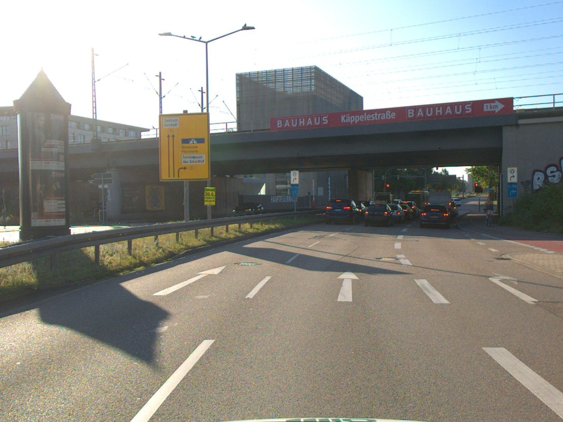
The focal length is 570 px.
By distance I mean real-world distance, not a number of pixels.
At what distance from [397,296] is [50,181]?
12.7 m

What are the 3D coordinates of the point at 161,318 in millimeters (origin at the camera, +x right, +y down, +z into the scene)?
(-1627, 1387, 7765)

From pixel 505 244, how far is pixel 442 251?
12.5 ft

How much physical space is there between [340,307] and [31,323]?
4346 mm

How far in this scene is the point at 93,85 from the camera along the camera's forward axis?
173 ft

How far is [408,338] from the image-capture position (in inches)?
265

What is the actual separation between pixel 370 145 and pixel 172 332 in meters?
37.5

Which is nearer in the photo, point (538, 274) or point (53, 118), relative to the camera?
point (538, 274)

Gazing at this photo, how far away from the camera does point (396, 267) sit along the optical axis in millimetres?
14349

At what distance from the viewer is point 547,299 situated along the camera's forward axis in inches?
371

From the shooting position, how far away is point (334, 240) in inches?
951

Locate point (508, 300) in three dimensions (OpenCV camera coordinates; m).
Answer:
(3.80, 1.42, 9.38)

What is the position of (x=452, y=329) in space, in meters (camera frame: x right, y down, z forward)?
(2.21, 1.46, 7.27)

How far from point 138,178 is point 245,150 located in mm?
15022

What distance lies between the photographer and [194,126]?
87.3 feet

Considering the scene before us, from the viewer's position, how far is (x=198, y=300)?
30.3 ft

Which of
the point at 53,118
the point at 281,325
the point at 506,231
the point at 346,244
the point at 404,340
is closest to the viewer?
the point at 404,340

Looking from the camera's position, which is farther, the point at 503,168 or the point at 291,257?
the point at 503,168

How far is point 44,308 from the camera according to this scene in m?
8.47

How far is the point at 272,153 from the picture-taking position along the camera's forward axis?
47.1 meters

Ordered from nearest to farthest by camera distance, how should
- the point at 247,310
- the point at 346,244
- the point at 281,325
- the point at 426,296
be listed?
1. the point at 281,325
2. the point at 247,310
3. the point at 426,296
4. the point at 346,244

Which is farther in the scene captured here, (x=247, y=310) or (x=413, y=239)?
(x=413, y=239)

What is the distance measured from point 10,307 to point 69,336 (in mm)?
2301
